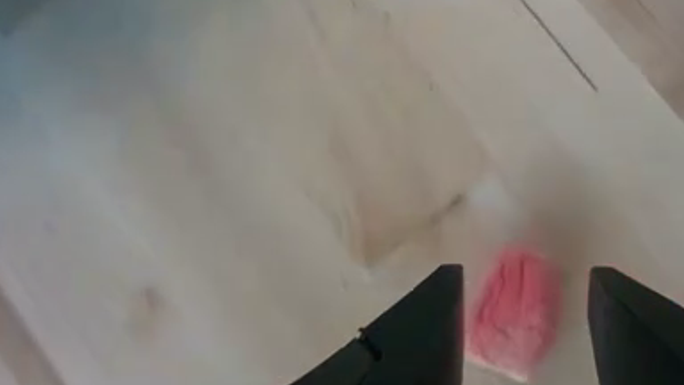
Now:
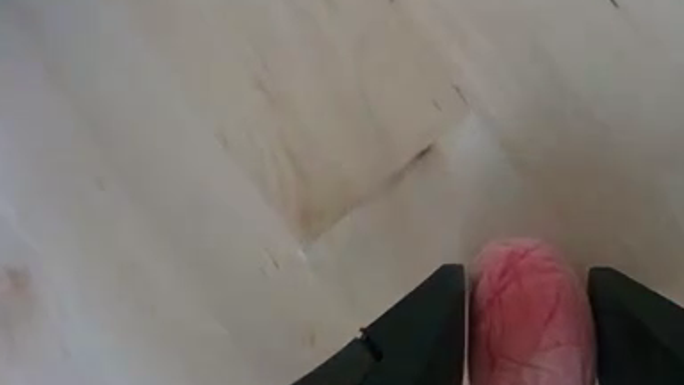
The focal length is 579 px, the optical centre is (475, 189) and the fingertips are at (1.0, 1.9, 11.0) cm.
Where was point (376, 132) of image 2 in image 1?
[420, 186]
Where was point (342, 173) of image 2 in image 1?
[395, 215]
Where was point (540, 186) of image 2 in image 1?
[542, 226]
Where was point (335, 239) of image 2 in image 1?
[391, 266]
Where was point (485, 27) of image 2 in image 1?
[499, 107]
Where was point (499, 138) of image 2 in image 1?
[511, 190]
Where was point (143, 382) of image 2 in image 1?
[245, 376]
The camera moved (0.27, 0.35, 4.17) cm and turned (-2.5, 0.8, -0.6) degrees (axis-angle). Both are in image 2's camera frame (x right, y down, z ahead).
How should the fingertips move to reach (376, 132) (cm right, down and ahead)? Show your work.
In image 1: (420, 186)
Lens distortion: small
With the camera's turn undone = (420, 186) rotated by (2.5, -0.8, 0.6) degrees = (412, 160)
Parallax in x = 412 - 376 = 36 px
Pixels from centre = 412 - 475 = -63 px
Depth = (focal length × move right - pixels from centre × move ahead) / parallax = (579 × 0.27 - (-63) × 4.17) / 36 = (156.33 - (-262.71)) / 36 = 419.04 / 36 = 11.6 cm
Right of the camera = (x - centre x) × depth / focal length = (376 - 475) × 11.6 / 579 = -2.0 cm
Down from the camera = (y - centre y) × depth / focal length = (132 - 189) × 11.6 / 579 = -1.1 cm
From the fingertips = (right, down, depth) - fingertips = (-2.0, -1.1, 11.6) - (1.0, 1.9, 11.0) = (-3.0, -3.0, 0.6) cm
Between the fingers? no
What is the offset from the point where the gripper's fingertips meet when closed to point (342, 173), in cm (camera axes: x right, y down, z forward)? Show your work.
In image 1: (395, 215)
Lens distortion: small
With the camera's turn undone = (395, 215) rotated by (2.5, -0.8, 0.6) degrees = (387, 189)
Parallax in x = 387 - 342 = 45 px
Pixels from centre = 387 - 475 = -88 px
Depth = (focal length × move right - pixels from centre × move ahead) / parallax = (579 × 0.27 - (-88) × 4.17) / 45 = (156.33 - (-366.96)) / 45 = 523.29 / 45 = 11.6 cm
Right of the camera = (x - centre x) × depth / focal length = (342 - 475) × 11.6 / 579 = -2.7 cm
Down from the camera = (y - centre y) × depth / focal length = (173 - 189) × 11.6 / 579 = -0.3 cm
From the fingertips = (right, down, depth) - fingertips = (-2.7, -0.3, 11.6) - (1.0, 1.9, 11.0) = (-3.7, -2.2, 0.6) cm
Between the fingers? no
